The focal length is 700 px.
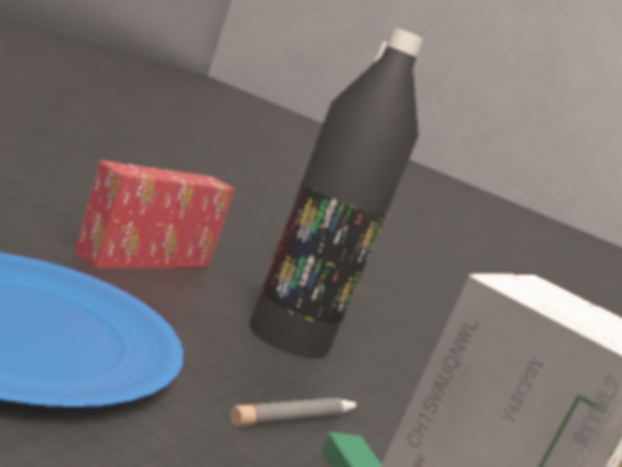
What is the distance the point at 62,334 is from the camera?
0.53m

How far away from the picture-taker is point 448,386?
0.29 metres

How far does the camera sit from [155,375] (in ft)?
1.63

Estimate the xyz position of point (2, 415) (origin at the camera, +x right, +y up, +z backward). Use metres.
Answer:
(-0.187, -0.110, -0.410)

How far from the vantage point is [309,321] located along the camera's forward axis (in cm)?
65.9

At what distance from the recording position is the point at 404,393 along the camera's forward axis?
676 mm

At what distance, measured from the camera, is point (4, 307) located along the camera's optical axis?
53.5 cm

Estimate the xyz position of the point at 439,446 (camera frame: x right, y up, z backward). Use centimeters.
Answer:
(5.5, -9.1, -29.1)

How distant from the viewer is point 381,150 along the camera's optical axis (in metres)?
0.62

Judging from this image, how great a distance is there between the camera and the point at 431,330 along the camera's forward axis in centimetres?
91.8

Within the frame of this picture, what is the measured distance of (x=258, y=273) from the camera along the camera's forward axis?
0.88m
